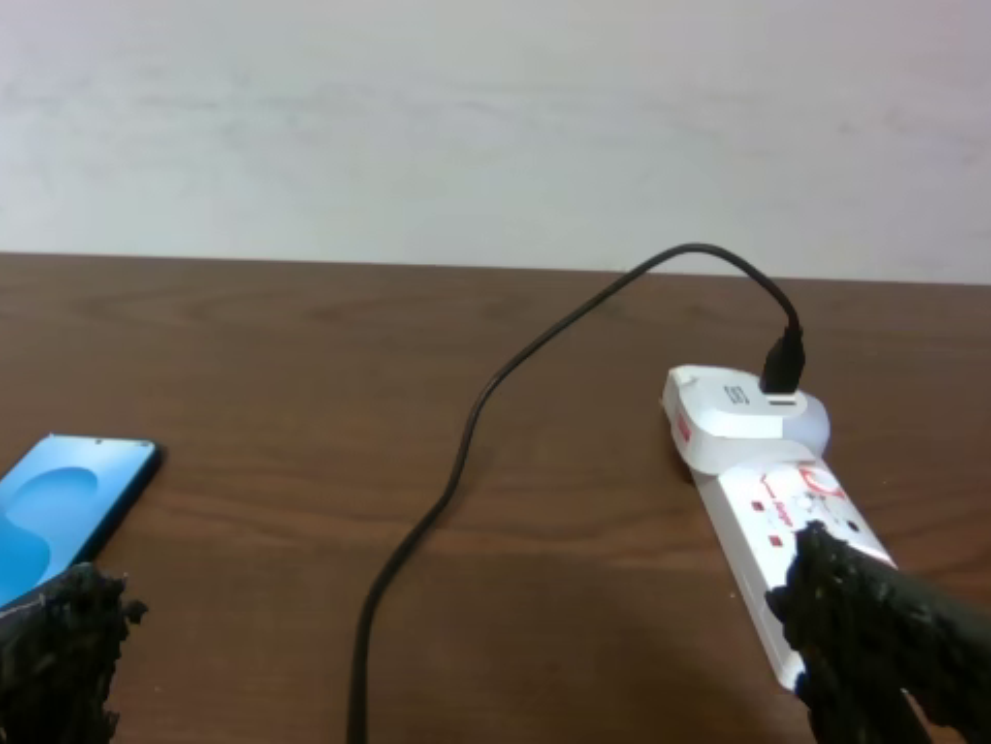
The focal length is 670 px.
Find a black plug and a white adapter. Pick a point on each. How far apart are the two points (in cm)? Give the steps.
Black plug: at (781, 373), depth ≈ 33.0 cm
White adapter: at (750, 435), depth ≈ 31.6 cm
Difference in the image plane ≈ 3.7 cm
Depth difference = 33.0 − 31.6 = 1.4 cm
Straight-line distance = √(difference in the image plane² + depth difference²) = √(3.7² + 1.4²) = 4.0 cm
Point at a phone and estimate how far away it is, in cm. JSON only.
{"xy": [38, 525], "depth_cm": 32.2}
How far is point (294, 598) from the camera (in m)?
0.30
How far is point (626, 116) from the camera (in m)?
0.53
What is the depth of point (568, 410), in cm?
42.1
